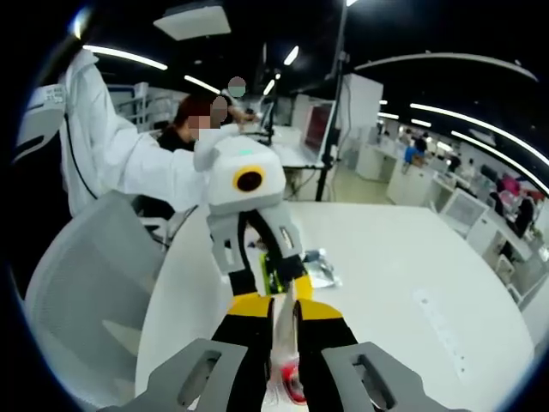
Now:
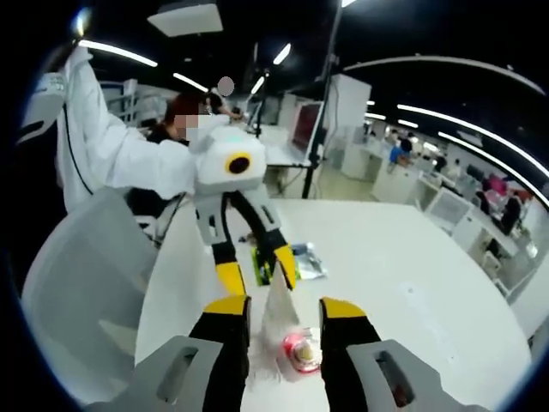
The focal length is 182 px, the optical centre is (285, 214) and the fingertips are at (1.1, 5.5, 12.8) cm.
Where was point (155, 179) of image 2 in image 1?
[169, 190]
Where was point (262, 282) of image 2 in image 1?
[270, 290]
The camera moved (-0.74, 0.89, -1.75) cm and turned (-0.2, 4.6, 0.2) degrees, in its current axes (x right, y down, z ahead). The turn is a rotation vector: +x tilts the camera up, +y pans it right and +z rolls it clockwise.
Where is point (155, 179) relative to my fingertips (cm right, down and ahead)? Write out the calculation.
Match in image 1: (169, 190)
Lens distortion: too large to triangulate
Depth ≈ 22.9 cm
Right of the camera ≈ -20.4 cm
Down from the camera ≈ -5.4 cm
From the fingertips = (right, down, depth) - fingertips = (-20.4, -5.4, 22.9) - (1.1, 5.5, 12.8) = (-21.5, -10.9, 10.1) cm
Would the fingertips close on that exact spot? no
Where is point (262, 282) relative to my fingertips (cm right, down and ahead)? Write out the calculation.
Match in image 1: (270, 290)
Lens distortion: small
With the camera's turn undone = (270, 290) rotated by (0.2, -4.6, -0.2) degrees = (255, 290)
Parallax in y = 290 - 282 = 8 px, too small to triangulate
Depth ≈ 34.4 cm
Right of the camera ≈ -4.6 cm
Down from the camera ≈ 13.5 cm
From the fingertips = (right, down, depth) - fingertips = (-4.6, 13.5, 34.4) - (1.1, 5.5, 12.8) = (-5.7, 8.0, 21.6) cm
Would the fingertips close on that exact spot? no
